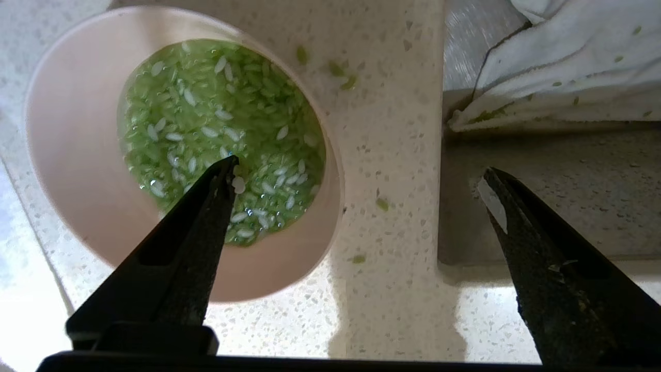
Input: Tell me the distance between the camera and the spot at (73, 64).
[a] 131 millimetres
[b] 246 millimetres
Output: [a] 131 millimetres
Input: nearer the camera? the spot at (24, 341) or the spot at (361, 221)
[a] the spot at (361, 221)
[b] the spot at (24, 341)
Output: [a] the spot at (361, 221)
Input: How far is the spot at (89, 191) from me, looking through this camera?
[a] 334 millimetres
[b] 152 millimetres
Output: [b] 152 millimetres
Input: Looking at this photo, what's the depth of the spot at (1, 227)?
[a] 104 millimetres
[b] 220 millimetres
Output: [b] 220 millimetres
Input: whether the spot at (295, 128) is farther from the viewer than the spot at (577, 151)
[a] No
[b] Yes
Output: [a] No
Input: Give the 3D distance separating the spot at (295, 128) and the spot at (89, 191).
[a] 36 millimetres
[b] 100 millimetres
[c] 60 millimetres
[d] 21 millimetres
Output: [b] 100 millimetres
